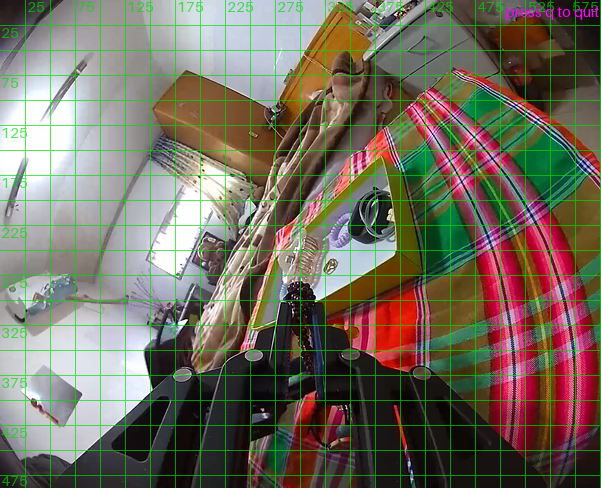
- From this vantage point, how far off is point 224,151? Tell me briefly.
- Estimated at 2.12 metres.
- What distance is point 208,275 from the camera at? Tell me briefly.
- 2.46 metres or so.
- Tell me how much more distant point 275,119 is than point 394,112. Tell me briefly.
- 1.14 metres more distance.
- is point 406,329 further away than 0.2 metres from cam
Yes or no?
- no
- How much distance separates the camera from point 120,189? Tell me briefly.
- About 2.16 metres from the camera.
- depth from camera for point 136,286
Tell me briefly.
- It's roughly 2.46 metres from the lens.
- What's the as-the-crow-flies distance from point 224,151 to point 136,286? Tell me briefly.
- It comes to 2.04 metres.
